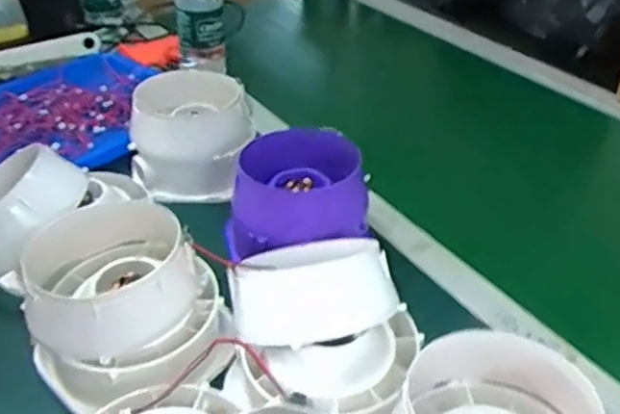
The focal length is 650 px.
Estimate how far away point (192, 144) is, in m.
0.686
